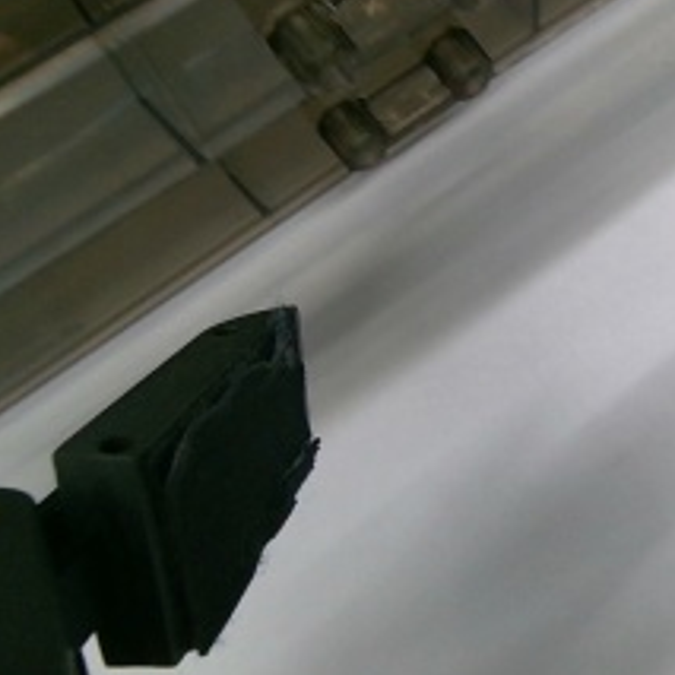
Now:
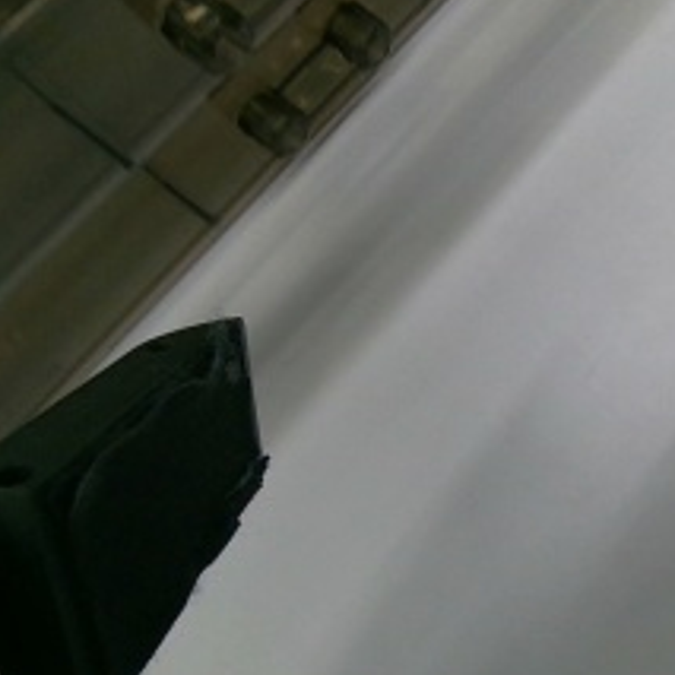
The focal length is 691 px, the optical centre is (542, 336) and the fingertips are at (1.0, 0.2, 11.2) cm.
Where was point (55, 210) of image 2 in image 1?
[115, 189]
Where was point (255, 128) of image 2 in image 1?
[333, 135]
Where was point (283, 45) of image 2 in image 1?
[384, 63]
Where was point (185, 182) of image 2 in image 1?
[249, 174]
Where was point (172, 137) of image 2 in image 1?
[250, 139]
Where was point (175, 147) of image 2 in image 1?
[250, 146]
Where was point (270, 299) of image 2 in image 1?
[317, 292]
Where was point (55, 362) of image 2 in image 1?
[77, 323]
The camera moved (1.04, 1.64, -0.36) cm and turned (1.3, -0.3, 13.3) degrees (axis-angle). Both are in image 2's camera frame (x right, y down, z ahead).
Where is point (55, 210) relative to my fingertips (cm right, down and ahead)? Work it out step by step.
Match in image 1: (115, 189)
Lens distortion: small
With the camera's turn undone = (115, 189) rotated by (-1.3, 0.3, -13.3) degrees = (101, 307)
Parallax in y = 307 - 210 = 97 px
Pixels from centre = 307 - 336 = -29 px
Depth = (focal length × move down - pixels from centre × move ahead) / parallax = (691 × 1.64 - (-29) × (-0.36)) / 97 = (1133.24 - 10.44) / 97 = 1122.8 / 97 = 11.6 cm
Right of the camera = (x - centre x) × depth / focal length = (55 - 542) × 11.6 / 691 = -8.2 cm
Down from the camera = (y - centre y) × depth / focal length = (210 - 336) × 11.6 / 691 = -2.1 cm
Offset = (right, down, depth) - fingertips = (-8.2, -2.1, 11.6) - (1.0, 0.2, 11.2) = (-9.2, -2.3, 0.4) cm
Between the fingers? no
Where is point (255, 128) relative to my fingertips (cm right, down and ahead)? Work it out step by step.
Match in image 1: (333, 135)
Lens distortion: small
With the camera's turn undone = (333, 135) rotated by (-1.3, 0.3, -13.3) degrees = (300, 205)
Parallax in y = 205 - 128 = 77 px
Pixels from centre = 205 - 336 = -131 px
Depth = (focal length × move down - pixels from centre × move ahead) / parallax = (691 × 1.64 - (-131) × (-0.36)) / 77 = (1133.24 - 47.16) / 77 = 1086.08 / 77 = 14.1 cm
Right of the camera = (x - centre x) × depth / focal length = (255 - 542) × 14.1 / 691 = -5.9 cm
Down from the camera = (y - centre y) × depth / focal length = (128 - 336) × 14.1 / 691 = -4.2 cm
Offset = (right, down, depth) - fingertips = (-5.9, -4.2, 14.1) - (1.0, 0.2, 11.2) = (-6.9, -4.4, 2.9) cm
Between the fingers? no
